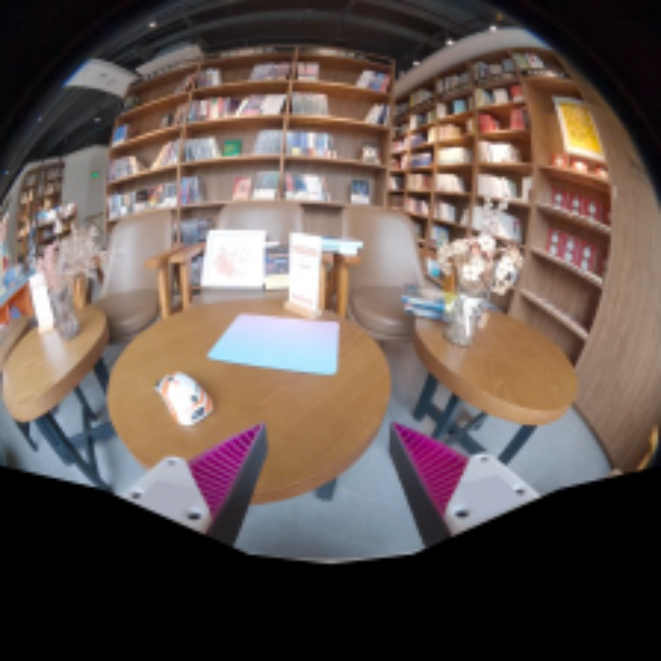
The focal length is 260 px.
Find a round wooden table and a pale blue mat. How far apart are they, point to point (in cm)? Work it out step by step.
Round wooden table: pixel (296, 414), depth ≈ 38.0 cm
Pale blue mat: pixel (275, 346), depth ≈ 53.7 cm
Gap in the image plane ≈ 11.4 cm
Depth gap = 53.7 − 38.0 = 15.7 cm
Total distance = √(gap in the image plane² + depth gap²) = √(11.4² + 15.7²) = 19.4 cm
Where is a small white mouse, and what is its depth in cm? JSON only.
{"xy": [187, 396], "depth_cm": 33.1}
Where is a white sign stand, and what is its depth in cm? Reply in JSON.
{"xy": [305, 270], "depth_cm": 64.4}
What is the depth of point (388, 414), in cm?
109.2
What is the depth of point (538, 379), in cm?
49.4
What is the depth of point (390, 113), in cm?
160.2
